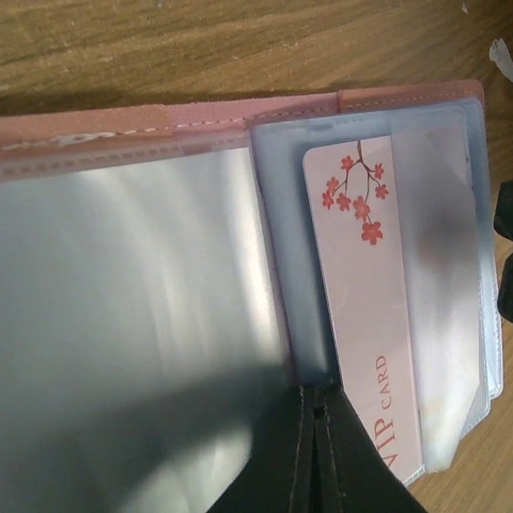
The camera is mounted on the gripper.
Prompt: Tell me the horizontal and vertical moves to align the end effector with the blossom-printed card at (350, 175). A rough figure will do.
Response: right 1 centimeter, up 5 centimeters

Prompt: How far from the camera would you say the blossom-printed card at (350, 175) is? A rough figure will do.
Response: about 9 centimeters

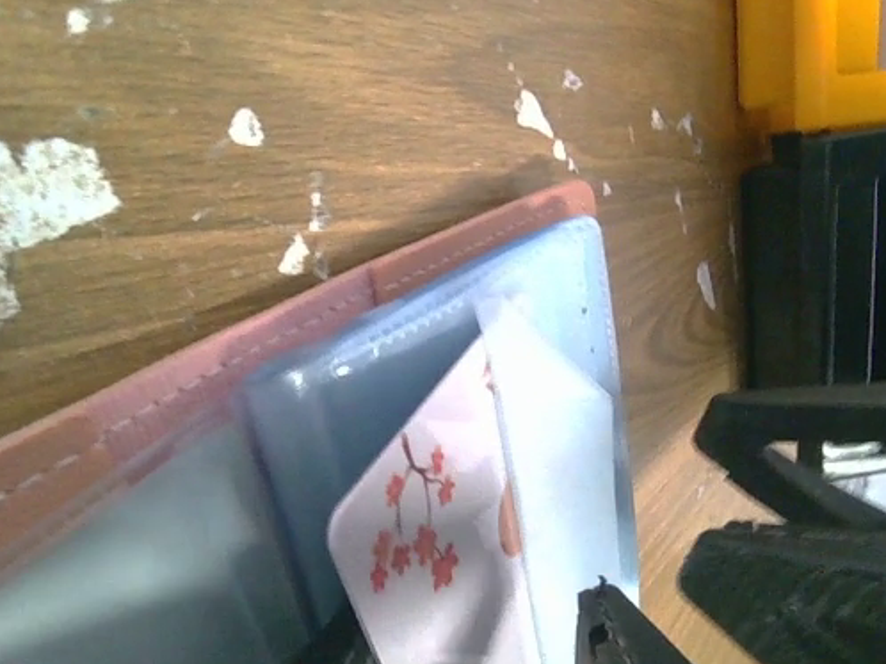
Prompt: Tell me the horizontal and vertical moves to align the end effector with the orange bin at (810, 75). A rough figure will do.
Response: right 10 centimeters, up 7 centimeters

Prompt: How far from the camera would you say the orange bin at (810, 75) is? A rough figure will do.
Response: about 21 centimeters

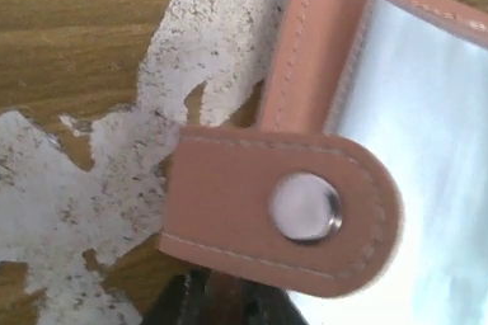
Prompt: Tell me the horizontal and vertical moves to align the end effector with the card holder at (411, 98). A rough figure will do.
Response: right 4 centimeters, up 3 centimeters

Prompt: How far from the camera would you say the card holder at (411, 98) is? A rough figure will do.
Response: about 10 centimeters

